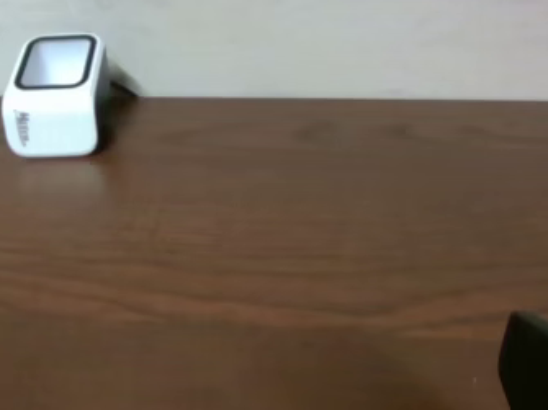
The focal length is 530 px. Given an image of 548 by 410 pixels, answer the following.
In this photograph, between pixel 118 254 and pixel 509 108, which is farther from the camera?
pixel 509 108

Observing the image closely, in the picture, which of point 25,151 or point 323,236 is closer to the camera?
point 323,236

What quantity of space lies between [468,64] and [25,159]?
0.46 meters

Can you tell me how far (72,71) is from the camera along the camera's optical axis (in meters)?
0.48

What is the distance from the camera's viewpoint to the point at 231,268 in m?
0.36

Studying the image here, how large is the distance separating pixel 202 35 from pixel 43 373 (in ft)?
1.27

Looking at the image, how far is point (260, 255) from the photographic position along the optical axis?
372 millimetres

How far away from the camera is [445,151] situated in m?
0.49

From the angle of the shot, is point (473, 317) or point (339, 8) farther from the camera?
point (339, 8)

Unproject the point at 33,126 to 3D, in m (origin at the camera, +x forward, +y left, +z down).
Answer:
(0.462, 0.220, -0.072)

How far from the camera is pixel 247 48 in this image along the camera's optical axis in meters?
0.56

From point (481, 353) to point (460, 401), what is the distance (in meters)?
0.04

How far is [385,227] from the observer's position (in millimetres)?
399

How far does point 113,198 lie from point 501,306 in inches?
11.54

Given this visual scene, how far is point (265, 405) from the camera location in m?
0.28

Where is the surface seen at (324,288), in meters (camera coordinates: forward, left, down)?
(0.346, -0.031, 0.053)

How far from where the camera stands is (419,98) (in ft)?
1.93

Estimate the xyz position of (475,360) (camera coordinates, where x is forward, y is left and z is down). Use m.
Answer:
(0.301, -0.107, 0.083)

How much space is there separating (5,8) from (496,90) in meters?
0.54

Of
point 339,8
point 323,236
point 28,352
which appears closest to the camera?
point 28,352

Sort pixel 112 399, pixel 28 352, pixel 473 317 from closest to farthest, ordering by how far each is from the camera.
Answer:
pixel 112 399
pixel 28 352
pixel 473 317

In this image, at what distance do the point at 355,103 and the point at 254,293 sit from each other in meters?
0.31

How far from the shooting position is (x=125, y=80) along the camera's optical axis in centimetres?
59.0
